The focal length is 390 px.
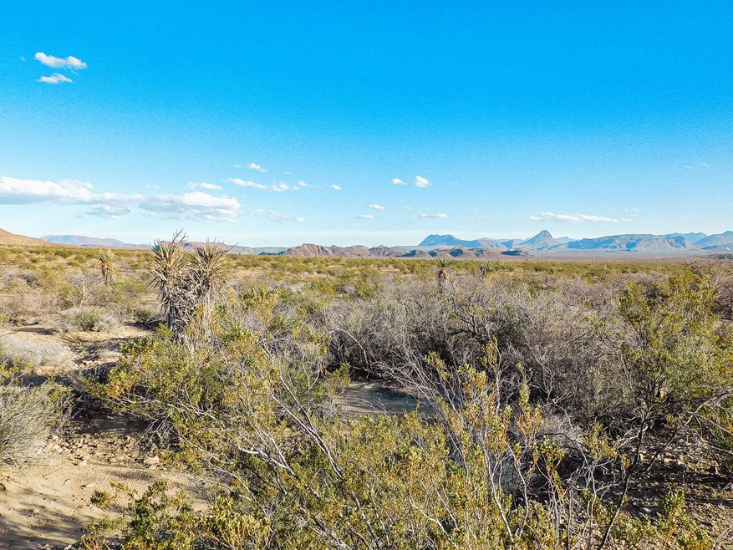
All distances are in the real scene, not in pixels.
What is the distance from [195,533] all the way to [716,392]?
18.3 ft

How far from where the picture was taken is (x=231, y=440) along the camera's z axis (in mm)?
3832

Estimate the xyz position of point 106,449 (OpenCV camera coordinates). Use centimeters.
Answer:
(-455, 306, 682)

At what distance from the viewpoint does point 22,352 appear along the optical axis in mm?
9899

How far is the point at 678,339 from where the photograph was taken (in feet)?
19.5

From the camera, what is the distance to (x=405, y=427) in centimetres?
394

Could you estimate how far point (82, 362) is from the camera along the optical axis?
10.6m

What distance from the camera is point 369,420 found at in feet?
12.5

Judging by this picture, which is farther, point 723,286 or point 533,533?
point 723,286

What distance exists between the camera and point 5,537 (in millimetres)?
4577

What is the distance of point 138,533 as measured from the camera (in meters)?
2.50

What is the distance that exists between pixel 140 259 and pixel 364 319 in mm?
33992

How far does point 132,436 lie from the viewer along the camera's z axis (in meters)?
7.17

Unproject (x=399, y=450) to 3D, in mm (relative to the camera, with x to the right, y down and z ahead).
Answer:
(254, 1336, 2932)

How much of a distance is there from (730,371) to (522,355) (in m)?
3.77

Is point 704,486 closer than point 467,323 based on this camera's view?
Yes

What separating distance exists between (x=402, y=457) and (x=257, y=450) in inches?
54.1

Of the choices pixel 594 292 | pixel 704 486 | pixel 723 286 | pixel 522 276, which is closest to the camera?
pixel 704 486

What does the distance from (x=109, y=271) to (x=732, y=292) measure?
25.6 metres

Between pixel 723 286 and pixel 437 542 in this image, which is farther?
pixel 723 286

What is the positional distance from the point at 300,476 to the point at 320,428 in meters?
1.06

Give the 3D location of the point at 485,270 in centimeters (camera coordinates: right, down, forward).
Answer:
(435, -15, 1419)

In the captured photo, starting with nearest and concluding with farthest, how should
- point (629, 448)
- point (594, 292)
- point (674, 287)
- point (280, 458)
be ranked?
point (280, 458), point (629, 448), point (674, 287), point (594, 292)
